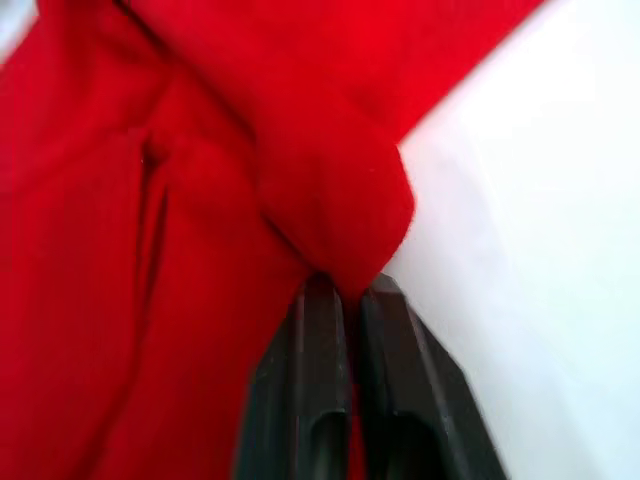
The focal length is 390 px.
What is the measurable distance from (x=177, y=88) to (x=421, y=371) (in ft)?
0.383

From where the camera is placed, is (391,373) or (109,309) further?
(109,309)

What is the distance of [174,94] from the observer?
13.0cm

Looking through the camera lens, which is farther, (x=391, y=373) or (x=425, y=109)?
(x=425, y=109)

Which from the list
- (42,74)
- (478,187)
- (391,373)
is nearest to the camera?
(391,373)

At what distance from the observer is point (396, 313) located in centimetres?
6.9

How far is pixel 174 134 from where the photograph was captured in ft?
0.406

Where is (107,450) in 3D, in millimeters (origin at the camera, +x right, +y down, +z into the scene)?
(-51, 51, 92)

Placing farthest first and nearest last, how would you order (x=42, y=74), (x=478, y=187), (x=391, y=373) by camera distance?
(x=42, y=74) → (x=478, y=187) → (x=391, y=373)

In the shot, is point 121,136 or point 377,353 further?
point 121,136

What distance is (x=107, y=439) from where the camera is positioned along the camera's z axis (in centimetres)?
9.3

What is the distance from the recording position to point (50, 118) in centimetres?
13.8

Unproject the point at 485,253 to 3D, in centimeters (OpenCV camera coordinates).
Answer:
(3.9, 0.4, 9.4)

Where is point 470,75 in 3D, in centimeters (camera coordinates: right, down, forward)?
(4.1, -4.4, 10.8)

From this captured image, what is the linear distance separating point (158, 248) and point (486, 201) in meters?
0.089

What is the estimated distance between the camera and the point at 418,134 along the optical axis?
103mm

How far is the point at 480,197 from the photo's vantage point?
0.098 m

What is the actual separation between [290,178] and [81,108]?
0.098 m

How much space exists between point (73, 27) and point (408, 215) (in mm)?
150

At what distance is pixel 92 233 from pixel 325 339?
87 millimetres

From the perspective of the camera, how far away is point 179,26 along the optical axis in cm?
12.7

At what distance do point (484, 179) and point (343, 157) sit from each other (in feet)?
0.131

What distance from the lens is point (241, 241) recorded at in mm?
103
